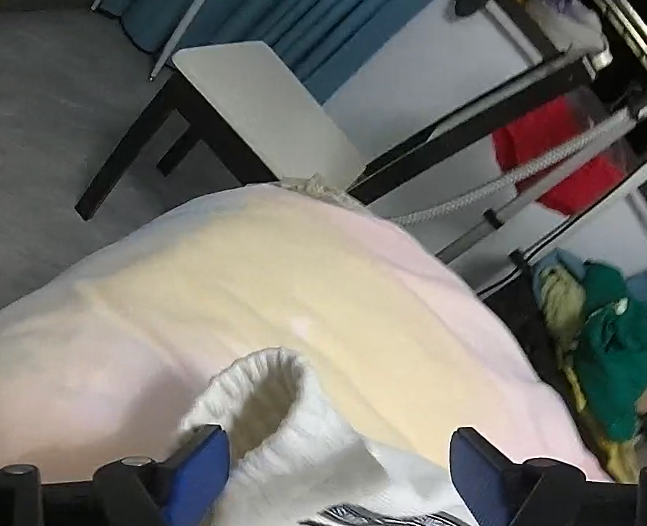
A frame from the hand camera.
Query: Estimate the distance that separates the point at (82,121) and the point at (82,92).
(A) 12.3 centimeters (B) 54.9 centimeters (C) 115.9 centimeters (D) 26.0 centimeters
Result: (A) 12.3 centimeters
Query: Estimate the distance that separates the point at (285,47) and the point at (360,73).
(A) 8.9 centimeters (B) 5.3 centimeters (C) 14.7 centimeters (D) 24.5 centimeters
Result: (D) 24.5 centimeters
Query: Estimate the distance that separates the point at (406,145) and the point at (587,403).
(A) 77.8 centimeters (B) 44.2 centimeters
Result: (A) 77.8 centimeters
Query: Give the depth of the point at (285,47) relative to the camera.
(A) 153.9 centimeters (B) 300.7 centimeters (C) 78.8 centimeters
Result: (A) 153.9 centimeters
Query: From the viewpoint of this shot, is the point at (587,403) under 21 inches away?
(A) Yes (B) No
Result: (B) No
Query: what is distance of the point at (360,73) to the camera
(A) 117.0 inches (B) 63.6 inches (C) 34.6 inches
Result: (B) 63.6 inches
